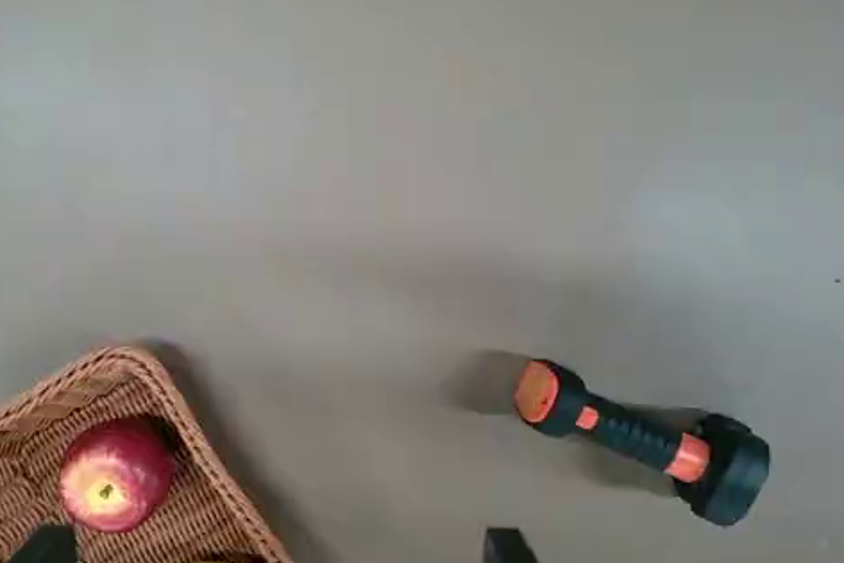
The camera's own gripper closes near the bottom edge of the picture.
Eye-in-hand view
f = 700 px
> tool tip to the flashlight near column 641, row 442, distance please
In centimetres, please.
approximately 40.7 cm
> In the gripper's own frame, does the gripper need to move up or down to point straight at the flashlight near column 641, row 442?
down
